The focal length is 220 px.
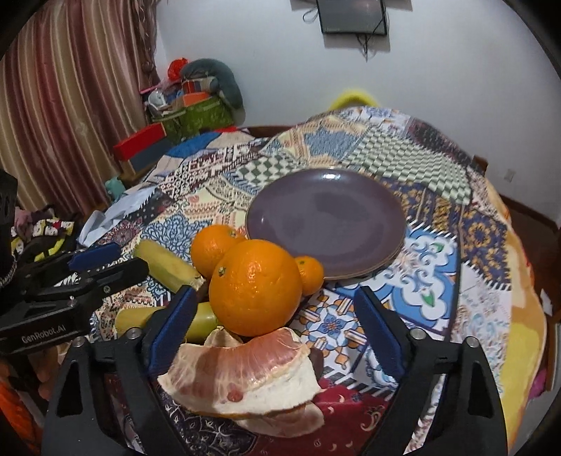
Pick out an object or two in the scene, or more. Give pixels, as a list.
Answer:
- dark screen (352, 15)
- white wall (438, 70)

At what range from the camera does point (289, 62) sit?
1.124m

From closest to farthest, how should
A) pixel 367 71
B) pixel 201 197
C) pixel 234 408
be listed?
pixel 234 408
pixel 201 197
pixel 367 71

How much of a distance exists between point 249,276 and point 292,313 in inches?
1.50

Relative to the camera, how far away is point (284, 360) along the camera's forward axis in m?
0.108

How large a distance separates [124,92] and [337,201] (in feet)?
6.196

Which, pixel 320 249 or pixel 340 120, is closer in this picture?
pixel 320 249

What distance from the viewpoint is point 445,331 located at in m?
0.128

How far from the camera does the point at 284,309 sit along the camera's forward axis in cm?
12.7

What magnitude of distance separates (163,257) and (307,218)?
0.173m

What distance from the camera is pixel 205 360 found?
12.1 centimetres

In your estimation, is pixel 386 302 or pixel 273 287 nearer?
pixel 273 287

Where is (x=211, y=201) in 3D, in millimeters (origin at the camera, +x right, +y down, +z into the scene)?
(-94, -48, 314)

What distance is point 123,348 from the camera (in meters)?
0.057

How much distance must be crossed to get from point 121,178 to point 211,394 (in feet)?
4.079

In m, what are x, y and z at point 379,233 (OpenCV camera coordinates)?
(0.119, 0.000, 0.226)

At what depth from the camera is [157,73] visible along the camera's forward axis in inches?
55.34

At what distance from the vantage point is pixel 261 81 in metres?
1.306
